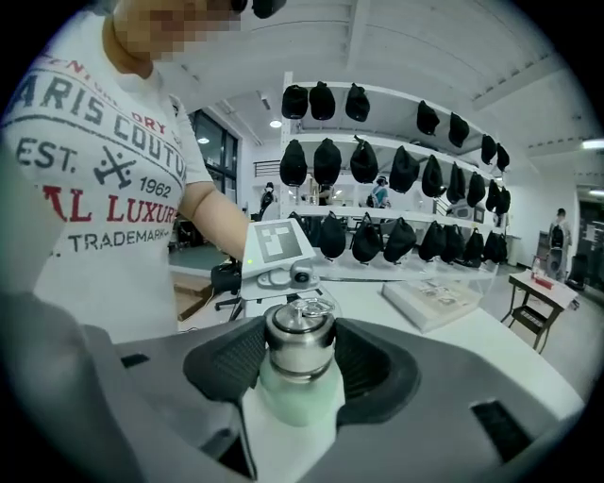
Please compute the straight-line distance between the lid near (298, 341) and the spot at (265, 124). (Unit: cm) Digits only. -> 667.9
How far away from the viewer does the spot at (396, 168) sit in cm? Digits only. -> 61.4
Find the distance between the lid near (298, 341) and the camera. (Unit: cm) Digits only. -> 7.7
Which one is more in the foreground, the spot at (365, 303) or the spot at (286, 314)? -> spot at (286, 314)
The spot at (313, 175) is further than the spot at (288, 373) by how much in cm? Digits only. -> 65.0
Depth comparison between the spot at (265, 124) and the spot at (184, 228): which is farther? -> spot at (265, 124)
